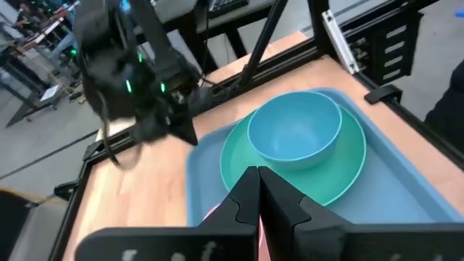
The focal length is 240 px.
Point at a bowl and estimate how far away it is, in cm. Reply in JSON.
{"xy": [294, 134], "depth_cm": 42.1}
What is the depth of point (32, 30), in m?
3.66
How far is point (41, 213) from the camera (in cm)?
195.3
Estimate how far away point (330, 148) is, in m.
0.33
